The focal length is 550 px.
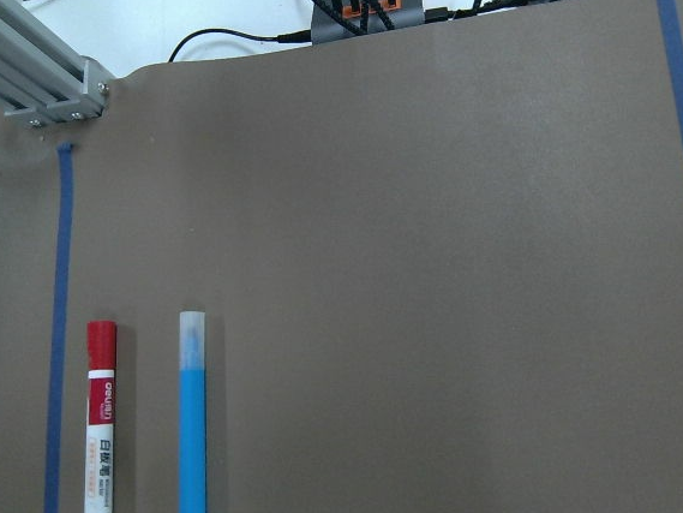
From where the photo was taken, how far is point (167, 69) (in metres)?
0.40

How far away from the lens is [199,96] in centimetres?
38.9

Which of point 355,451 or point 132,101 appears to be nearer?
point 355,451

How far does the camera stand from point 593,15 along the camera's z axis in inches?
13.51

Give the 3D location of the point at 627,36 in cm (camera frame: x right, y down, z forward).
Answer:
(17.4, -13.4, 33.6)

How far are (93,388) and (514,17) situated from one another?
0.35 m

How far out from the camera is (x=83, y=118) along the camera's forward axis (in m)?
0.40

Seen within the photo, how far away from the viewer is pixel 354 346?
0.33m

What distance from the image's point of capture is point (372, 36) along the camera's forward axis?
14.67 inches

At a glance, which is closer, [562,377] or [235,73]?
[562,377]

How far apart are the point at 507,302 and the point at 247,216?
17.1cm

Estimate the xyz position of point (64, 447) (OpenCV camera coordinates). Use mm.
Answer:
(-177, 122, 354)

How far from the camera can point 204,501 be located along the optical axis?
324 mm

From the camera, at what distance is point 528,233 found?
32.2 centimetres

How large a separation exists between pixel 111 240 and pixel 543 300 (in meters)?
0.28

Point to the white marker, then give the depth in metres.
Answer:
[99, 439], 0.338 metres

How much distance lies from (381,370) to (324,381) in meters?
0.03

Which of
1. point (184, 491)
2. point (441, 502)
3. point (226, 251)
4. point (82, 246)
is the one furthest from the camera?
point (82, 246)
